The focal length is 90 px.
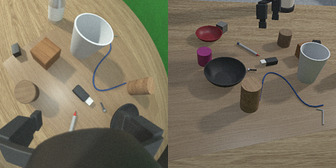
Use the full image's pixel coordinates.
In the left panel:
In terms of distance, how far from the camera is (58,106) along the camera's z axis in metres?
0.222

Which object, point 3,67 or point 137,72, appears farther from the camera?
point 137,72

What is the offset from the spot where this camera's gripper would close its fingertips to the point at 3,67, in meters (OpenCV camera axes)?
(-0.211, -0.093, 0.067)

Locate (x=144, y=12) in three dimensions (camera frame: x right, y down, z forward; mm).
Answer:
(391, -432, 373)

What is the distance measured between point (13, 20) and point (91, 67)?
1.025 feet

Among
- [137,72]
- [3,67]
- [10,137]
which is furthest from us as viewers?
[137,72]

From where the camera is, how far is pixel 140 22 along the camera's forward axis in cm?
43.4

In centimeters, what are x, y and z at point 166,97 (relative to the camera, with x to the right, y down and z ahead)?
(52.6, 8.5, 42.8)

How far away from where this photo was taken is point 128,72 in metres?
0.314

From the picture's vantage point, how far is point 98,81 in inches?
10.48

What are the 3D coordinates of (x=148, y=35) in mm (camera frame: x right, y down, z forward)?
(407, -293, 433)

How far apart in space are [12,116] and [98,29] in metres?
0.307

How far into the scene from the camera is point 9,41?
0.191m

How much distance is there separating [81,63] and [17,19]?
10.75 inches

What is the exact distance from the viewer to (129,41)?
1.136 feet

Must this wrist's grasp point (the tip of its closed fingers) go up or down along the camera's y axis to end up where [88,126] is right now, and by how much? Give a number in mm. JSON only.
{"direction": "down", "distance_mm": 73}

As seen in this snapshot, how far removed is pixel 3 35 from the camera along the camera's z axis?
0.184 m

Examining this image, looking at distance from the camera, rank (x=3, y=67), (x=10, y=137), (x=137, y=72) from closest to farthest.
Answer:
1. (x=10, y=137)
2. (x=3, y=67)
3. (x=137, y=72)

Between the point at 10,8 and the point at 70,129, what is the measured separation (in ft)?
1.580

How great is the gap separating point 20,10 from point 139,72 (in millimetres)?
520

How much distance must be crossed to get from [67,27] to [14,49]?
0.172 meters

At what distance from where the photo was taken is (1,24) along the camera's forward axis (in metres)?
0.181

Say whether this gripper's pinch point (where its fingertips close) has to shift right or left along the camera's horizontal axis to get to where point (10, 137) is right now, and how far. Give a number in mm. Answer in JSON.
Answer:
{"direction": "left", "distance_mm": 47}

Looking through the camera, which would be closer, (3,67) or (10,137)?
(10,137)

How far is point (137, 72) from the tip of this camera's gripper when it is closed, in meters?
0.325

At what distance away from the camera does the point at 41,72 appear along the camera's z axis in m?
0.217
